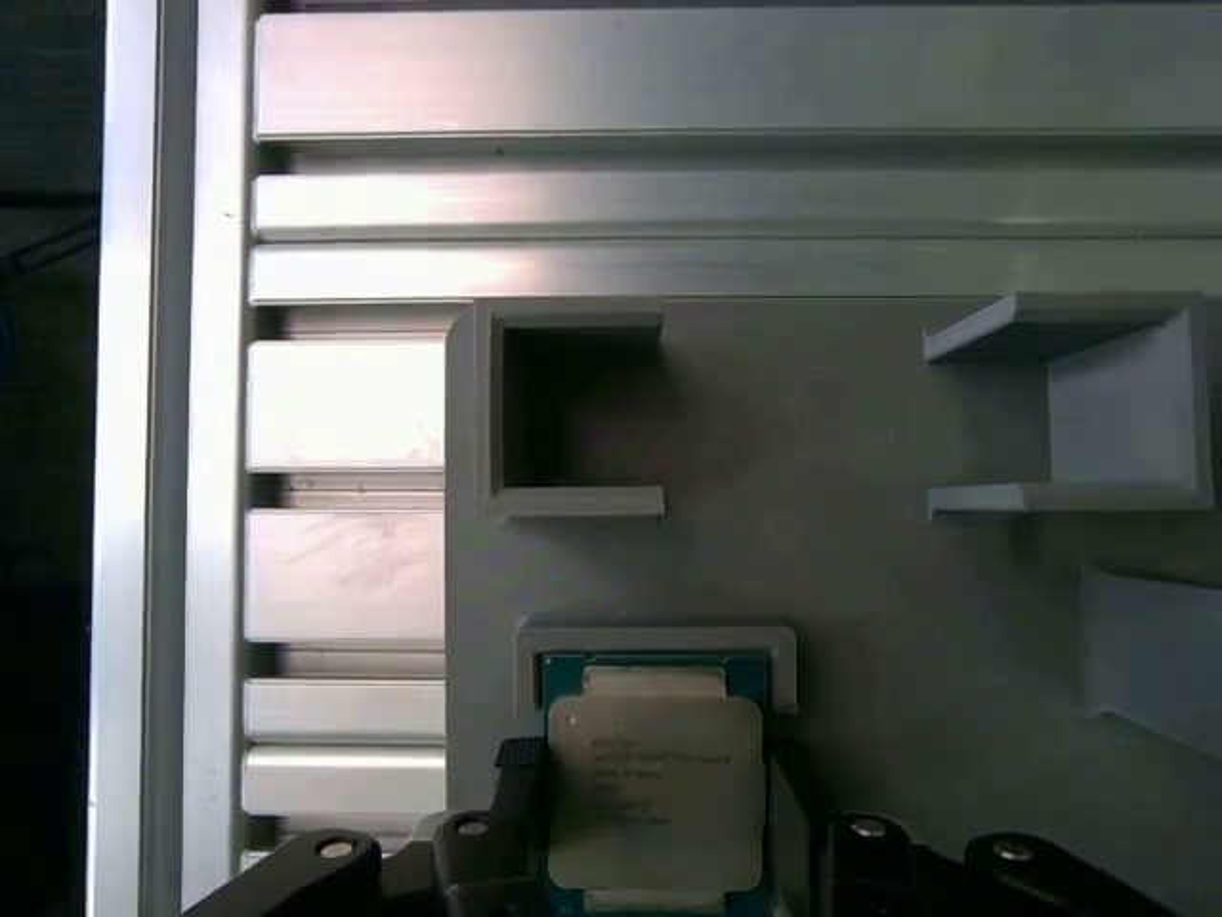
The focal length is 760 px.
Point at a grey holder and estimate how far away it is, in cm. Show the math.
Location: (1121, 354)
Edges: (1066, 296), (1070, 511)
Apparent size = √((1070 − 1066)² + (511 − 296)²) = 215 px
Real size ≈ 3.7 cm
Depth = focal length × real size / apparent size = 760 × 3.7 / 215 = 13.1 cm
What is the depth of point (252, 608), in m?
0.176
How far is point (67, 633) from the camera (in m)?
0.998
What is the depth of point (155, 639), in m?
0.177
